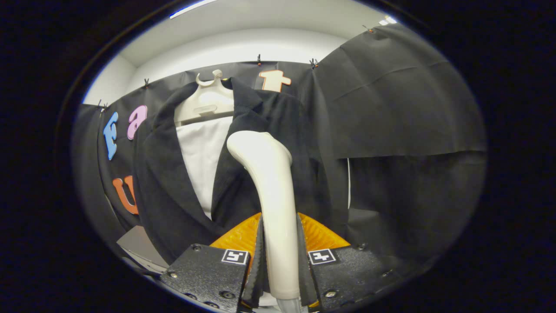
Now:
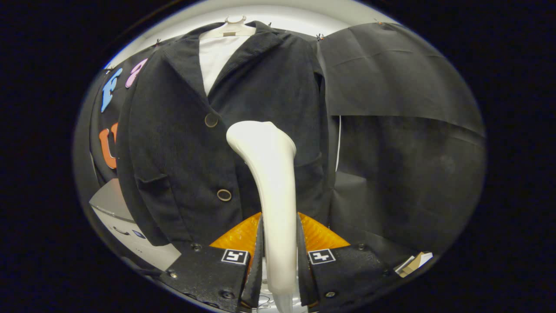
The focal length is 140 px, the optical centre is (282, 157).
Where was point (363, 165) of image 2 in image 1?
[374, 201]
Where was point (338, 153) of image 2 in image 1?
[349, 193]
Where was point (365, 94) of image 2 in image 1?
[370, 133]
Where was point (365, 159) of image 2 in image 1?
[375, 196]
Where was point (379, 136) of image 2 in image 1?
[387, 173]
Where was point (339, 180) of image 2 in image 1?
[352, 216]
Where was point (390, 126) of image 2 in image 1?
[397, 162]
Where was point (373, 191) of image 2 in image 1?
[385, 224]
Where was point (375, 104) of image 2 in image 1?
[381, 143]
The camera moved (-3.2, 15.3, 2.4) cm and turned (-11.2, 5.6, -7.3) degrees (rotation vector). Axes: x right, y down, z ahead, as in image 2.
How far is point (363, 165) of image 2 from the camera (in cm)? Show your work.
In image 1: (374, 201)
Lens distortion: too large to triangulate
Estimated depth ≈ 64.7 cm
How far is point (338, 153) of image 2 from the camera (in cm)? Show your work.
In image 1: (349, 193)
Lens distortion: too large to triangulate
Estimated depth ≈ 78.0 cm
